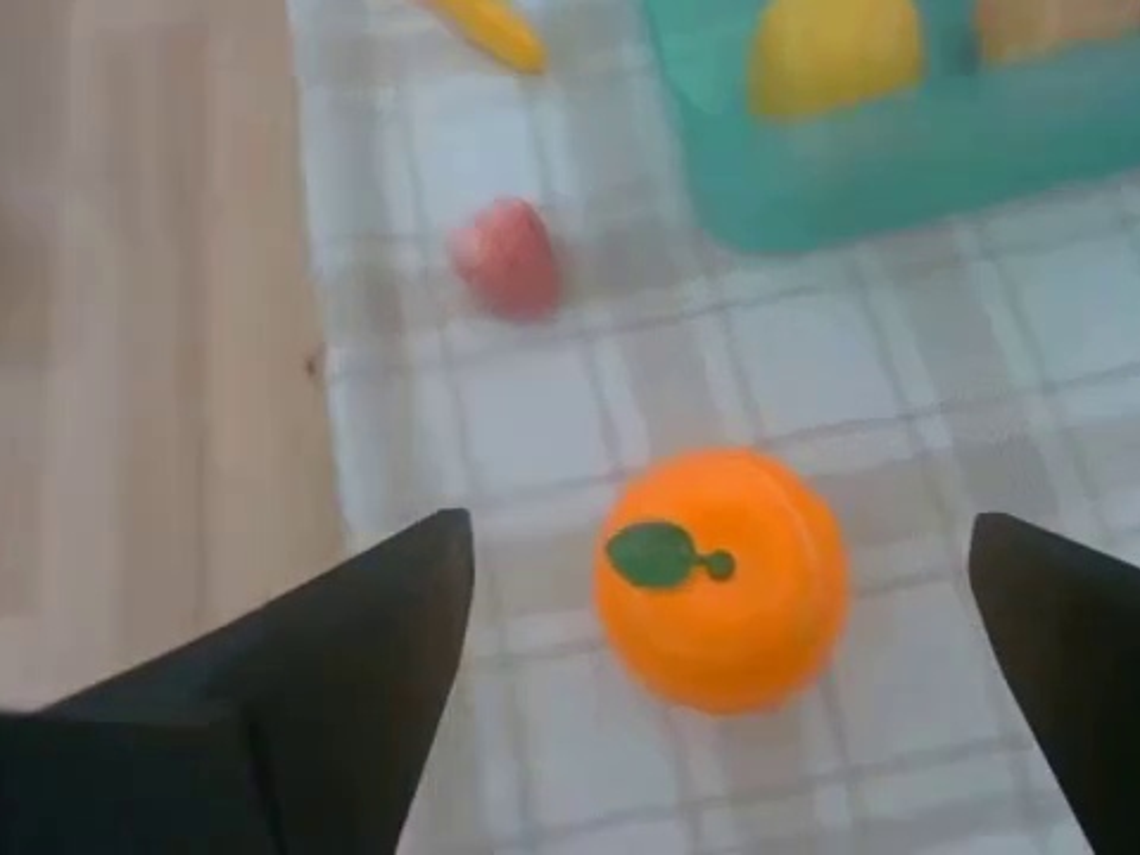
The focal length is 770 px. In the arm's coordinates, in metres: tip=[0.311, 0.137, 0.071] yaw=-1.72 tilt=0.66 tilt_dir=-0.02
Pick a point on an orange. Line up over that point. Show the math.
Orange: pixel (720, 578)
Going straight down, the gripper lands at: (737, 579)
Gap right in the picture ~ -0.002 m
Gap up in the picture ~ 0.001 m
Picture right, in the arm's axes = (cos(yaw), sin(yaw)) = (cos(-1.72), sin(-1.72)) = (-0.149, -0.989)
Picture up, in the arm's axes = (-sin(yaw), cos(yaw)) = (0.989, -0.149)
Move = gap right * picture right + gap up * picture up = -0.002 * (-0.149, -0.989) + 0.001 * (0.989, -0.149) = (0.001, 0.002) m
Target = tip + move = (0.311, 0.137) + (0.001, 0.002) = (0.312, 0.139) m
Length of the move = sqrt(0.001**2 + 0.002**2) = 0.002 m
Lined up before the move (within 0.02 m)? 0.002 < 0.02, so yes
